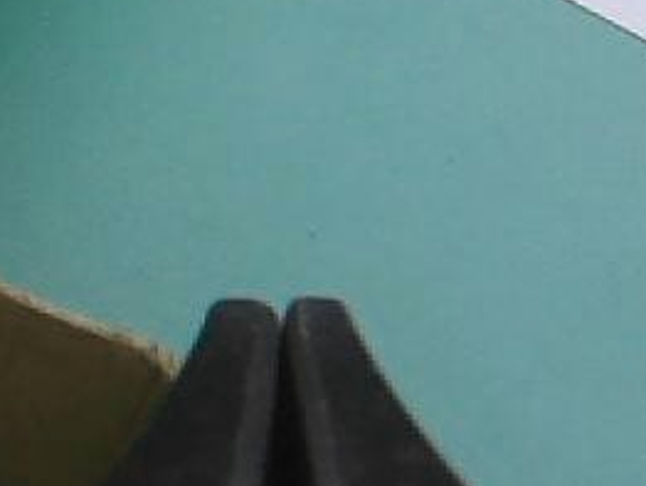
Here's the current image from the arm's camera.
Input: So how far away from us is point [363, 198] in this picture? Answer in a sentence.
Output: Along the camera's viewing axis, point [363, 198] is 57.7 centimeters out.
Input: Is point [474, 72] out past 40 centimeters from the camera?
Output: Yes
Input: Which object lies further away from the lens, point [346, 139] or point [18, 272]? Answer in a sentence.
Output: Of point [346, 139] and point [18, 272], the one farther from the camera is point [346, 139].
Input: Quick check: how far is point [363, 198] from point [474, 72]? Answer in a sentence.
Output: Point [474, 72] lies at a distance from point [363, 198] of about 10.9 centimeters.
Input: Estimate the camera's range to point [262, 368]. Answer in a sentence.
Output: Measured from the camera, point [262, 368] is 10.6 centimeters away.
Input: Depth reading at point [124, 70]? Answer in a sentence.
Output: The depth of point [124, 70] is 56.5 centimeters.
